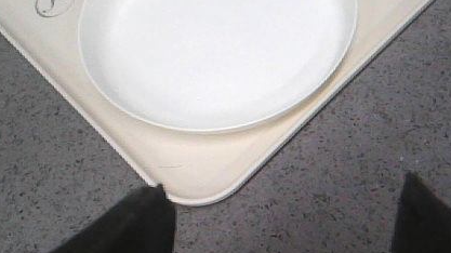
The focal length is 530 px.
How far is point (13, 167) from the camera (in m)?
0.325
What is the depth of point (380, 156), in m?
0.309
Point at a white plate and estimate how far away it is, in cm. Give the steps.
Position in the image: (220, 22)
Edge pixels: (80, 22), (355, 22)
Apparent span = 355 - 80 = 275 px
Physical span ~ 18.2 cm
Depth = focal length * physical span / apparent span = 530 * 18.2 / 275 = 35.1 cm
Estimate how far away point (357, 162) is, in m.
0.308
